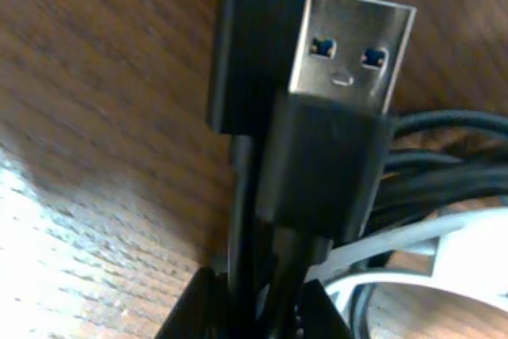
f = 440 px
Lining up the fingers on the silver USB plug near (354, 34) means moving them 1.3 cm right and 6.0 cm up.
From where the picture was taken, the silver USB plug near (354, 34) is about 5.5 cm away.
